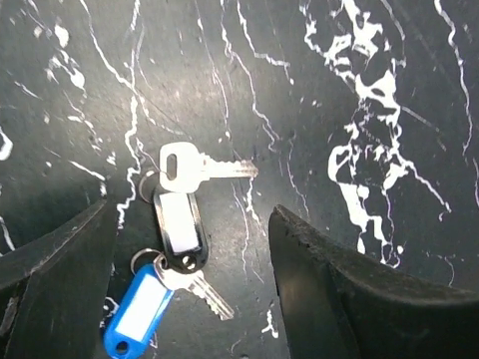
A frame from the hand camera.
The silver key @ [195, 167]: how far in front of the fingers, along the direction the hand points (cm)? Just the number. 4.5
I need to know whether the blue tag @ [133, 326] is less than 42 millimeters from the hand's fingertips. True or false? false
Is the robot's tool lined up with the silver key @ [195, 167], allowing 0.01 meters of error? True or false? false
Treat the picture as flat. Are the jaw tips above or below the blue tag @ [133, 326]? above
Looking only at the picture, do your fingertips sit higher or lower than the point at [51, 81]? lower
